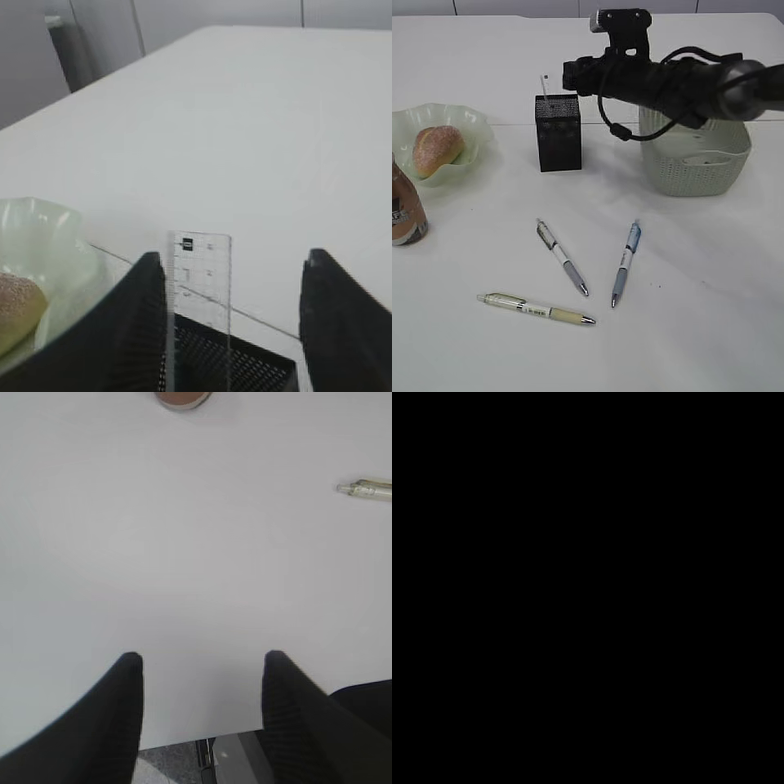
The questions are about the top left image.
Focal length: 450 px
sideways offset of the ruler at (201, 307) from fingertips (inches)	0.4 left
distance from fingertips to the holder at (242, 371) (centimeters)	8.1
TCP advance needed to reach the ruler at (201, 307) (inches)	1.6
